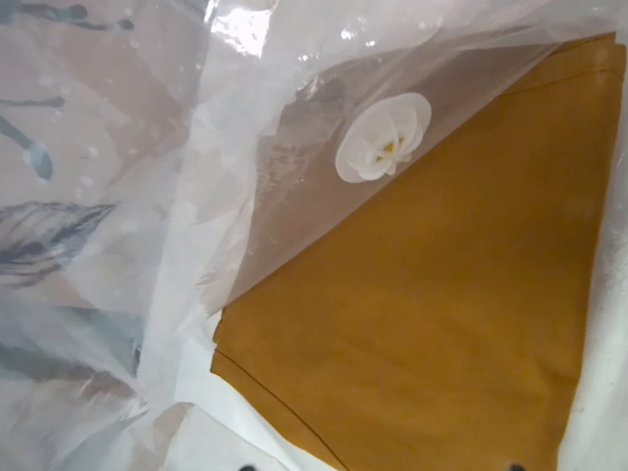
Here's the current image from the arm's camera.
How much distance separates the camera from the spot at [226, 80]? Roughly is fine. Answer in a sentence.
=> The spot at [226, 80] is at a depth of 56 cm.
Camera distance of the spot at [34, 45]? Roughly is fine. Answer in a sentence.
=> The spot at [34, 45] sits 57 cm from the camera.
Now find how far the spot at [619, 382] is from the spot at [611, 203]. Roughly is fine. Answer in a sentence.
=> The estimated distance from the spot at [619, 382] to the spot at [611, 203] is 9 cm.
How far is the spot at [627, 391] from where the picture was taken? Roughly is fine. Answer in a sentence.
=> From the lens, the spot at [627, 391] is about 18 cm away.
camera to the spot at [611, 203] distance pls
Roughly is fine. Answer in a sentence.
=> The camera is separated from the spot at [611, 203] by 20 cm.
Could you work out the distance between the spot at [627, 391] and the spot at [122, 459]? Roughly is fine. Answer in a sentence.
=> The distance from the spot at [627, 391] to the spot at [122, 459] is 54 cm.
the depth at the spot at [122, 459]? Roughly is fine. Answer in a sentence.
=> From where the picture was taken, the spot at [122, 459] is about 52 cm away.
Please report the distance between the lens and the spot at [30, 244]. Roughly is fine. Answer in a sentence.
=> The spot at [30, 244] has a depth from the camera of 57 cm.
